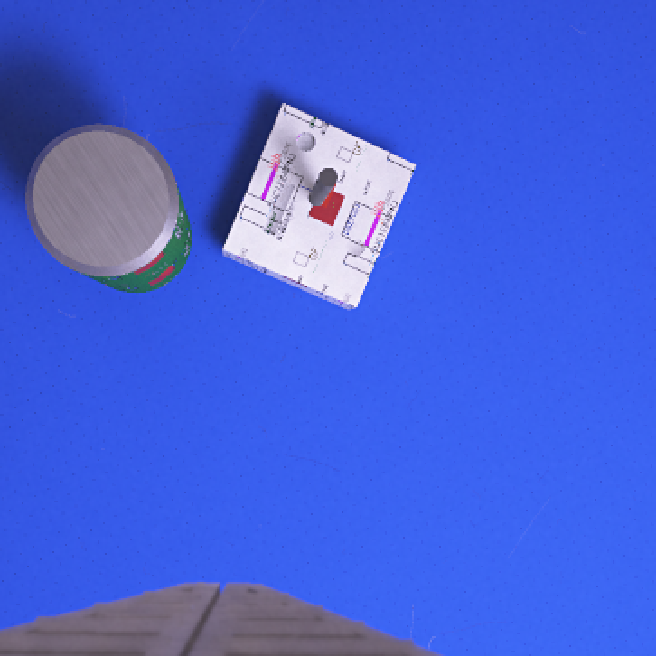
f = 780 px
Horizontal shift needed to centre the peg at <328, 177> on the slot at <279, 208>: 22 millimeters
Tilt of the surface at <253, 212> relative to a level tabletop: 0 deg
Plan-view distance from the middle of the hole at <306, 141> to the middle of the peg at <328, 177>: 32 millimeters
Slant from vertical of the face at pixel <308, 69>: 90 deg
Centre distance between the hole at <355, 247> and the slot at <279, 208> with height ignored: 48 millimeters
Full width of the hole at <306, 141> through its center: 11 millimeters
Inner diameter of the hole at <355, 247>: 10 millimeters
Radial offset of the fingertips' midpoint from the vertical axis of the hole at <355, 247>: 116 millimeters
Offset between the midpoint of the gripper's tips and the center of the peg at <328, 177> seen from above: 129 millimeters
